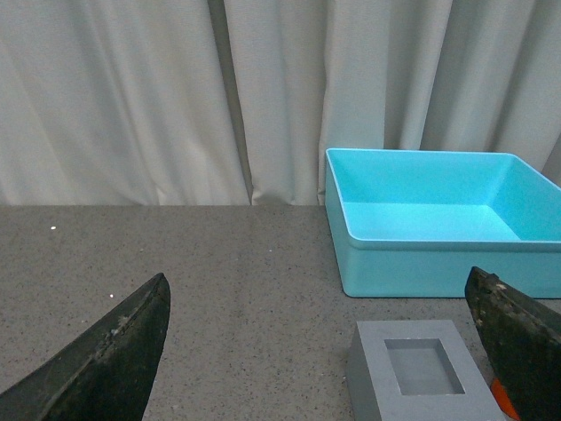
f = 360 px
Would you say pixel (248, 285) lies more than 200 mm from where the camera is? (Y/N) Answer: Y
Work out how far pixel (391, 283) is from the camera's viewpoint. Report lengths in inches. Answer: Roughly 16.9 in
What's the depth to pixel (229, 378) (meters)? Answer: Roughly 0.353 m
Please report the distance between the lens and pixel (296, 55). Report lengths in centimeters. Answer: Roughly 50.2 cm
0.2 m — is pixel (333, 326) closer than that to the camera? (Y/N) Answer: N
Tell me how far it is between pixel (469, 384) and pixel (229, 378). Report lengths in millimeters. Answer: Roughly 218 mm
